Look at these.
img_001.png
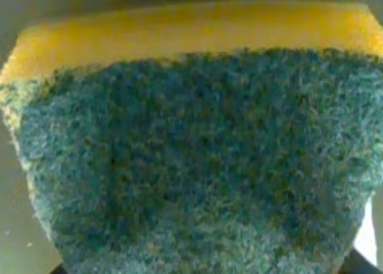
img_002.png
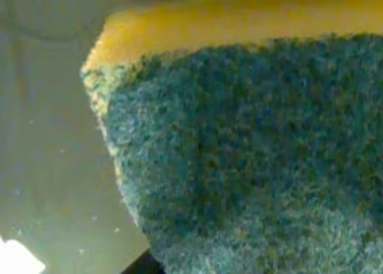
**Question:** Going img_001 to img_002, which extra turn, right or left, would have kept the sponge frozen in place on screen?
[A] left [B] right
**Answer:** B

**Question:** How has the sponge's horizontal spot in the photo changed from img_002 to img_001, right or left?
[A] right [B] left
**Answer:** B

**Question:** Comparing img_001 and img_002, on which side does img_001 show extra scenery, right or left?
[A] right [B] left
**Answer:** A

